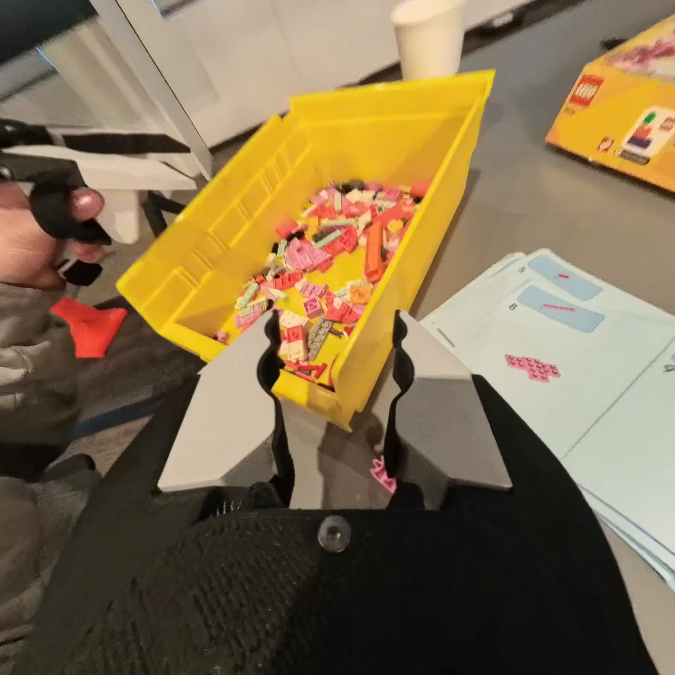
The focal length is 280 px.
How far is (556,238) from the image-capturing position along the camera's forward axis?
9.90 inches

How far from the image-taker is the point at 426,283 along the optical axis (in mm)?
268

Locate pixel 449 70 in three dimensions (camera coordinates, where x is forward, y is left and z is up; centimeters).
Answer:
(35.4, -14.0, 33.4)

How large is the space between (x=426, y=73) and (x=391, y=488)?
0.467 m

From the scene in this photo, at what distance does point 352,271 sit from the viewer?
29.6cm

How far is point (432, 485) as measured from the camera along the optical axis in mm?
65

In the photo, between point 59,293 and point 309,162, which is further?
point 309,162

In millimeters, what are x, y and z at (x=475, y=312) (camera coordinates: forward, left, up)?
(238, -116, 21)

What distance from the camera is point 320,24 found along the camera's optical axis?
191.4 centimetres

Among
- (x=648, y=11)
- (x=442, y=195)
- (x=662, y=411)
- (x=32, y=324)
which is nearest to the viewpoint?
(x=662, y=411)

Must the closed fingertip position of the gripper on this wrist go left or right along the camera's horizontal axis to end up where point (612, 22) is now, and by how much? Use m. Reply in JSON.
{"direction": "right", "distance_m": 0.384}

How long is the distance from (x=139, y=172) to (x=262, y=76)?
2.638 meters

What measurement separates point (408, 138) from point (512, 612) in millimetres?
352

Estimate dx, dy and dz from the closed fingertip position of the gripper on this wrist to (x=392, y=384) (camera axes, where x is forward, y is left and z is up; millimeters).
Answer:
(76, -45, -52)

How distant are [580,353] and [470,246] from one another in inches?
5.21

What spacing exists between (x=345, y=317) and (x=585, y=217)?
0.233 m

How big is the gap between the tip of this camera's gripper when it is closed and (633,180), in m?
0.319

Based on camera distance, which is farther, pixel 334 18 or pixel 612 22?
pixel 334 18

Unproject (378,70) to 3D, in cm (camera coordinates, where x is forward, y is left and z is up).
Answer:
(219.1, -31.7, 206.8)

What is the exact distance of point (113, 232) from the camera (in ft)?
0.688

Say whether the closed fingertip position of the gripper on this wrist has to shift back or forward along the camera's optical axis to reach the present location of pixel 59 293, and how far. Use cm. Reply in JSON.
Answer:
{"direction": "forward", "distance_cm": 9.9}

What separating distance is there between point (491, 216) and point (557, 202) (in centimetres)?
5.7

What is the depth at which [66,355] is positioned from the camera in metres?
0.283

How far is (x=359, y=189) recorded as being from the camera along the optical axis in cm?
35.1

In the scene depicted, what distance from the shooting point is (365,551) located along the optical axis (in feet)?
0.157

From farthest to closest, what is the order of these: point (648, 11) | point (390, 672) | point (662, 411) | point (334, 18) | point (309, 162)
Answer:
point (334, 18) > point (648, 11) > point (309, 162) > point (662, 411) > point (390, 672)

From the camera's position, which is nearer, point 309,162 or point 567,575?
point 567,575
